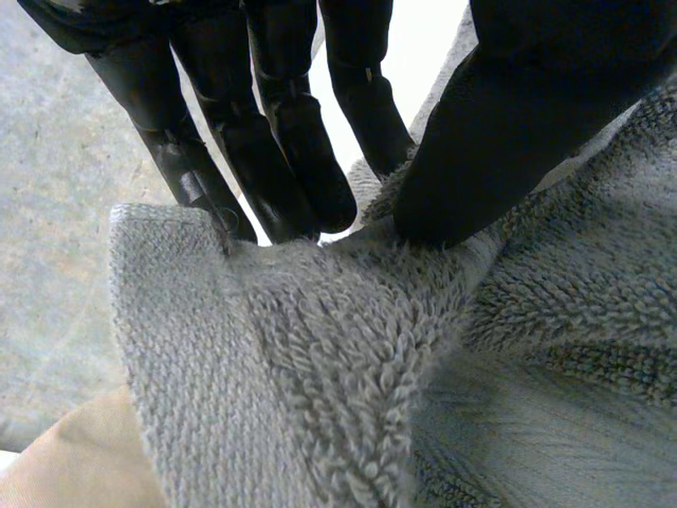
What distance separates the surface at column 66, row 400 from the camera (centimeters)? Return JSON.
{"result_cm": 58.3}
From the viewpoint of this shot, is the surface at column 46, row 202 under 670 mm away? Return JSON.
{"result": true}
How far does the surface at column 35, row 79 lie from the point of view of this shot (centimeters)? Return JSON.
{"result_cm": 50.3}
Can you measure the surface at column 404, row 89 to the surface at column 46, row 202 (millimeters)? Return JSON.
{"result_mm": 475}
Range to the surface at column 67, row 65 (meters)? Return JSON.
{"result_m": 0.515}
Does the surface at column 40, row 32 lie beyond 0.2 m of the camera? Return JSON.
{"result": true}
